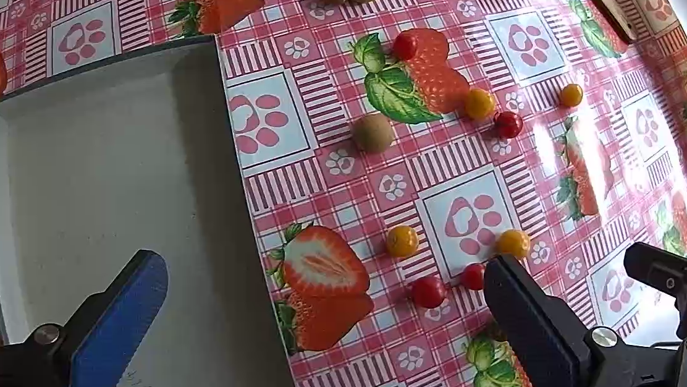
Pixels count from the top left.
Measured across, the pale round fruit at (372,130) comes to 3 centimeters.
The camera sees the yellow cherry tomato at (403,239) at a depth of 24 centimeters.
The pale round fruit at (372,130) appears at a camera distance of 26 centimeters.
In camera coordinates, the white tray at (104,161) has a depth of 25 centimeters.
